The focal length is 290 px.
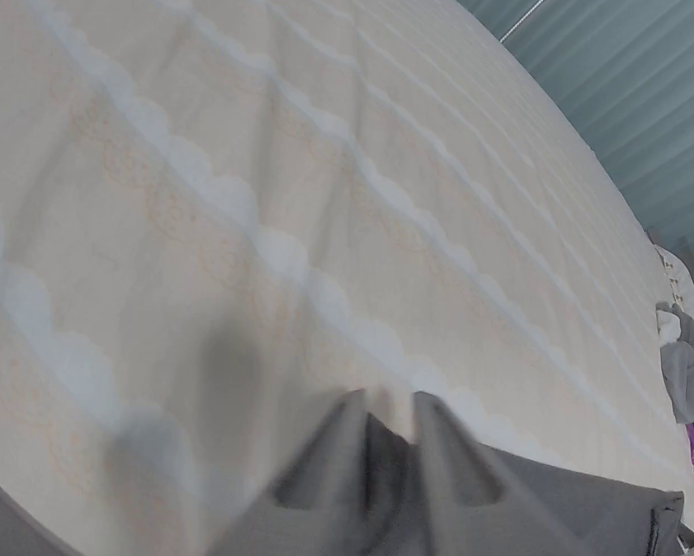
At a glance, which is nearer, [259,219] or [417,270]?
[259,219]

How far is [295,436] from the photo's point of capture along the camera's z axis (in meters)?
0.093

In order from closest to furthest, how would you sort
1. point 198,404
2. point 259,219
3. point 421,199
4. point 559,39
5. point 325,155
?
point 198,404 → point 259,219 → point 325,155 → point 421,199 → point 559,39

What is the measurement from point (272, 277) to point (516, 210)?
0.220 m

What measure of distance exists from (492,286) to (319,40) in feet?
0.727

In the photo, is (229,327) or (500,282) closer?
(229,327)

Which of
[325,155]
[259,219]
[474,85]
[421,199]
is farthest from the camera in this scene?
[474,85]

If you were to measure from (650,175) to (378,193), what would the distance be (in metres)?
1.731

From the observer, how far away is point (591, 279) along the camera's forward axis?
268 mm

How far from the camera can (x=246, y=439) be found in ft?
0.282

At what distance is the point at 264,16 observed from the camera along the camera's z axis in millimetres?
166

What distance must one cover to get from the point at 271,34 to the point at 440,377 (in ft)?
0.769

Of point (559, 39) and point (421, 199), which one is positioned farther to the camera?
point (559, 39)

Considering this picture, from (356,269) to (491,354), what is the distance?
0.091 metres

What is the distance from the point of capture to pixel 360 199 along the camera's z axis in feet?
0.469

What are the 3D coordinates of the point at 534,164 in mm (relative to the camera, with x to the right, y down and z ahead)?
(238, -143, 310)

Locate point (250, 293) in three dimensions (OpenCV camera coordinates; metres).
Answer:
(-0.034, 0.006, 0.103)

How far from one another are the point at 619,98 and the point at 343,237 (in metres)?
1.587

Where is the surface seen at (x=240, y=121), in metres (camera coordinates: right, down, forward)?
(-0.052, -0.072, 0.125)

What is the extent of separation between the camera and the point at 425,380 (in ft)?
0.405

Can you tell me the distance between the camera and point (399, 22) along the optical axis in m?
0.293

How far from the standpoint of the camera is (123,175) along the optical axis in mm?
92

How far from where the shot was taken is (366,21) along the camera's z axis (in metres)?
0.244
